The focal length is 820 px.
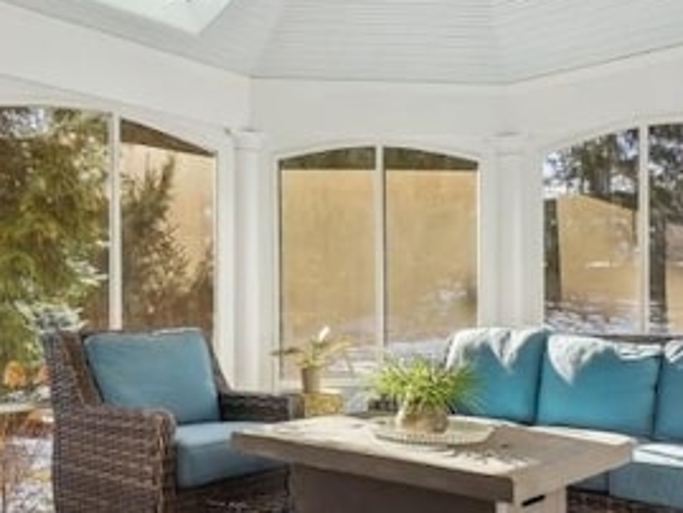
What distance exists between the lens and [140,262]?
4.96 metres

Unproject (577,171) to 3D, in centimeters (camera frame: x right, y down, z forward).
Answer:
(152, -54, 519)

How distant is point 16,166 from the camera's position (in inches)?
175

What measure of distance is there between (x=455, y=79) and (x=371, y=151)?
28.5 inches

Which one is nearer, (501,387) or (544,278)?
(501,387)

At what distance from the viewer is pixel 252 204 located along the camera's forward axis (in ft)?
17.9

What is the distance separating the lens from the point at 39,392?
444cm

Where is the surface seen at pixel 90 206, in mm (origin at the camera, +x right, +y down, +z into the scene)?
(-1383, -265, 4710)

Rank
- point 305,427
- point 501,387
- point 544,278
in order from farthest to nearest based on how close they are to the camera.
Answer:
point 544,278, point 501,387, point 305,427

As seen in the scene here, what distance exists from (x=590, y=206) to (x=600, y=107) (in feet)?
2.02

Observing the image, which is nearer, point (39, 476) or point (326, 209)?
point (39, 476)

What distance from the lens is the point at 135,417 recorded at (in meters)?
3.71

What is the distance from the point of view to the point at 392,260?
18.2 ft

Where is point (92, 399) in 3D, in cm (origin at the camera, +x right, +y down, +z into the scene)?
(-120, 70, 406)

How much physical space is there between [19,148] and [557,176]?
3.18m

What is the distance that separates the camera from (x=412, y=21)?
509cm

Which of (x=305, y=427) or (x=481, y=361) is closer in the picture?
(x=305, y=427)

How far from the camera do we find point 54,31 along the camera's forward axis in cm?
453

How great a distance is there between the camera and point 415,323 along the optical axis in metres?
5.50

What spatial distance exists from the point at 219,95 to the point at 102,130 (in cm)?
86

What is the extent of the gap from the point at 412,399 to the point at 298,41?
290cm

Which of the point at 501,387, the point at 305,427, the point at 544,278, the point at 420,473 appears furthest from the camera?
the point at 544,278

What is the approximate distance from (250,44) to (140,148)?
95cm
